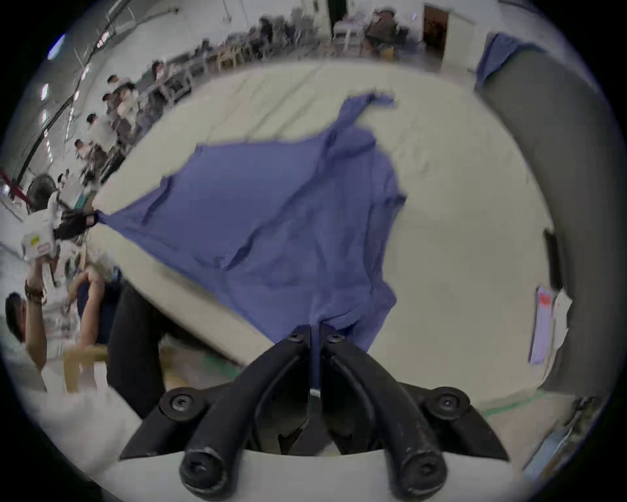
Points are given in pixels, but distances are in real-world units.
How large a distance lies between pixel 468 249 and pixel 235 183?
18.05 inches

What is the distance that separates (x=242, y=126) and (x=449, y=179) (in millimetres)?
584

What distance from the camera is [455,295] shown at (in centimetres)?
23.0

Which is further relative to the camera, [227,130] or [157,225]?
[227,130]

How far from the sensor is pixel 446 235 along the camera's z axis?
26.8 centimetres

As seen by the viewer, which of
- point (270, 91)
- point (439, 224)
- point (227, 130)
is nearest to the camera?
point (439, 224)

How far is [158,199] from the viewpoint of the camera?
0.345 metres

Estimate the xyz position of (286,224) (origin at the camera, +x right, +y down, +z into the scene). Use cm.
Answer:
(-4.2, -4.3, 29.1)

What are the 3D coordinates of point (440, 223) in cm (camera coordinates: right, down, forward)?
(22.4, -4.9, 27.7)

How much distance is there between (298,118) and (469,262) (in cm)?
54.0

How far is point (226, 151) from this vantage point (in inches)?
15.10

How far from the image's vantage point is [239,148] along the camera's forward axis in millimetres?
381

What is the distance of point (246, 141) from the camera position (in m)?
0.428

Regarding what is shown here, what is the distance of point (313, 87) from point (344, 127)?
1.192 feet

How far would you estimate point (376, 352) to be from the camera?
22.2 centimetres

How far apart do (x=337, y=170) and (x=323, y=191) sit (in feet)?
0.184

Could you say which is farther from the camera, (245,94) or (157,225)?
(245,94)

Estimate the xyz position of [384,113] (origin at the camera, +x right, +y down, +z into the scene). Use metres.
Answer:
(0.205, -0.396, 0.416)

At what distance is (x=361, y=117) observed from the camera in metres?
0.415

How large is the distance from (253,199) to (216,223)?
78mm

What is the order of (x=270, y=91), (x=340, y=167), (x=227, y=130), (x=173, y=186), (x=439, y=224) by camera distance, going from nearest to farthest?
(x=439, y=224) → (x=340, y=167) → (x=173, y=186) → (x=227, y=130) → (x=270, y=91)

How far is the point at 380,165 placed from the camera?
322 mm
